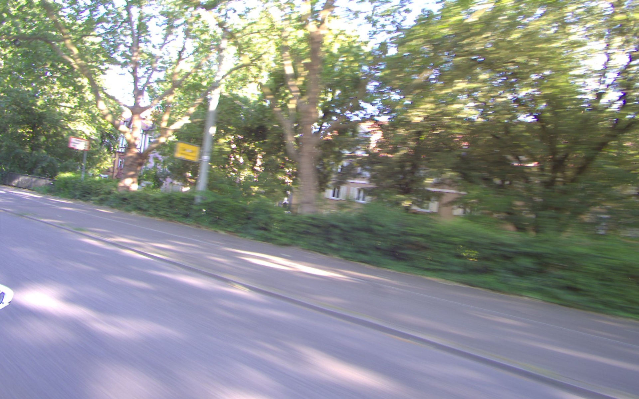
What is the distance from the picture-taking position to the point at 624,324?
242 inches

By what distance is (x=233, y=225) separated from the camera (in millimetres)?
12124

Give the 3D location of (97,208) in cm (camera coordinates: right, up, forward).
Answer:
(-1080, -3, 1586)

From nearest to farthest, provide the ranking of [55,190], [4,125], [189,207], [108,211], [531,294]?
1. [531,294]
2. [189,207]
3. [108,211]
4. [55,190]
5. [4,125]

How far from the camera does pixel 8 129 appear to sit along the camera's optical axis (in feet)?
75.4

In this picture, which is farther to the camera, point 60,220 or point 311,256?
point 60,220

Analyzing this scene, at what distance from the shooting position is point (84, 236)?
8.97 meters

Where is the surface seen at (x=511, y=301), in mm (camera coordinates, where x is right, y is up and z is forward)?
(4018, -1898, 6943)

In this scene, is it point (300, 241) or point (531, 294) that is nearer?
point (531, 294)

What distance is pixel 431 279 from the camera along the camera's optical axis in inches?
325

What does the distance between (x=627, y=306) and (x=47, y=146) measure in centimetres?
3421

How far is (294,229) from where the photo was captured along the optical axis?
423 inches

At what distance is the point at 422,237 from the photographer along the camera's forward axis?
339 inches

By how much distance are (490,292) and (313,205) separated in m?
5.71

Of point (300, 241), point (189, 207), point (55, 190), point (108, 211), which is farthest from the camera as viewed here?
point (55, 190)

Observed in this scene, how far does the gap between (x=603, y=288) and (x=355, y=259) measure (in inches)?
215

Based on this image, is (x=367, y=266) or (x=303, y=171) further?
(x=303, y=171)

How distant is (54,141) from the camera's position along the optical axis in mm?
25136

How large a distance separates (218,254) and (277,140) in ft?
48.8

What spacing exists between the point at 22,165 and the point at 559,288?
3294cm

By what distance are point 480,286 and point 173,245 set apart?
784 cm

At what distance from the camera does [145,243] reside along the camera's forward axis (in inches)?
340

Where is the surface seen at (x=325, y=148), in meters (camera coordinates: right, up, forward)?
(0.41, 5.12, 29.19)
